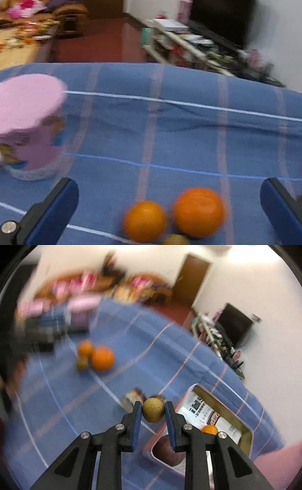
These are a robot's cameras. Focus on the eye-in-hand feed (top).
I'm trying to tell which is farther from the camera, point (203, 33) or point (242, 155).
point (203, 33)

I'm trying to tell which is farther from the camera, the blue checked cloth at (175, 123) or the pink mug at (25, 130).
the blue checked cloth

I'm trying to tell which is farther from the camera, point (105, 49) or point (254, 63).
point (105, 49)

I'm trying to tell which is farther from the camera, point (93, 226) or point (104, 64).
point (104, 64)

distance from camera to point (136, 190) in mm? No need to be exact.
217mm

